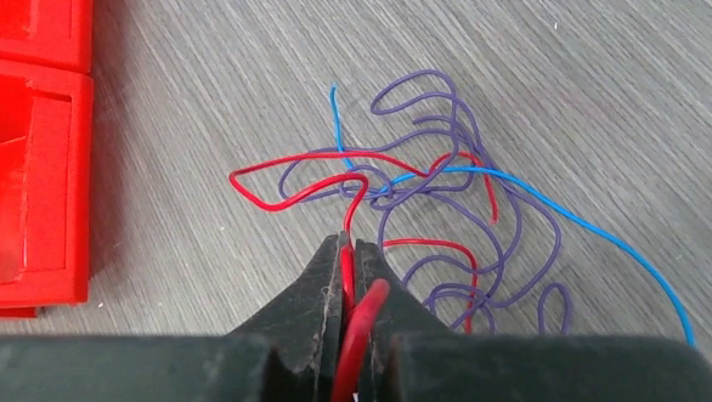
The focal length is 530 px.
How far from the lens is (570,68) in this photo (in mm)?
231

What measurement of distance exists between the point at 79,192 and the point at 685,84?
0.281m

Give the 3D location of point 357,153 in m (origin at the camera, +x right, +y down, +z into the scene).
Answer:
(0.001, -0.023, 0.250)

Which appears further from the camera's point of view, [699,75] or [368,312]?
[699,75]

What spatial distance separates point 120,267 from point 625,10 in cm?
27.6

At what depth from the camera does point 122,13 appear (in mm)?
318

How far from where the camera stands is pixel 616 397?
0.106 feet

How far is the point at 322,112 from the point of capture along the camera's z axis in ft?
0.862

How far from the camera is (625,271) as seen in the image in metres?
0.207

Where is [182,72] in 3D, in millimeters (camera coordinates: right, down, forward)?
(-97, -72, 294)

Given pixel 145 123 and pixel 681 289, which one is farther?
pixel 145 123

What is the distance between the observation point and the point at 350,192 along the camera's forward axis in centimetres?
24.9

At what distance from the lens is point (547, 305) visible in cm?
21.3

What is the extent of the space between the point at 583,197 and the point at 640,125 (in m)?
0.039

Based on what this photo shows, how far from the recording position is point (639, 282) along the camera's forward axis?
8.06 inches

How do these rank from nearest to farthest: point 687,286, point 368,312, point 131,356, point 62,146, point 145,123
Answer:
point 131,356 < point 368,312 < point 687,286 < point 62,146 < point 145,123

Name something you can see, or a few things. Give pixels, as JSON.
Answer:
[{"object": "blue strand", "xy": [582, 222]}]

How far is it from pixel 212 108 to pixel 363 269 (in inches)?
7.64
